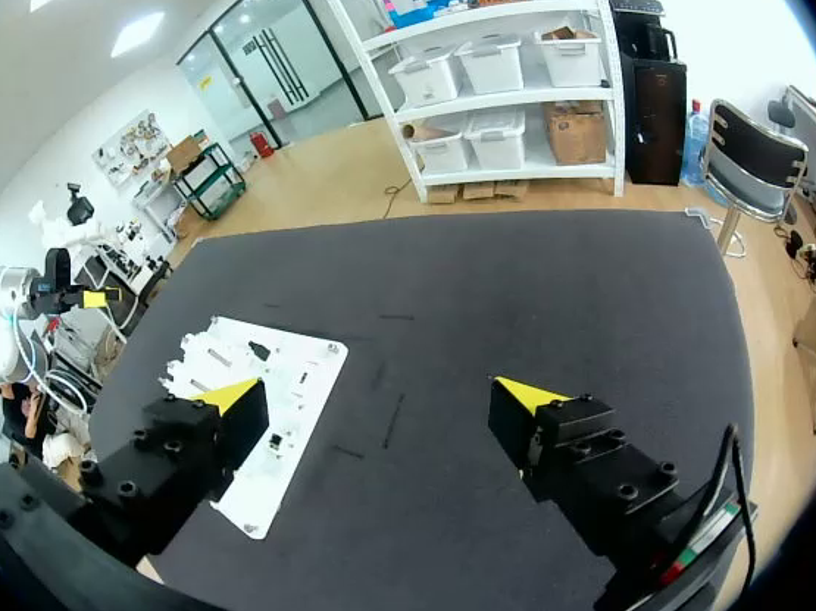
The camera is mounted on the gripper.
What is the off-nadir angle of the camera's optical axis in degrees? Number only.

40

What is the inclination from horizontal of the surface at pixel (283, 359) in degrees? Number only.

2

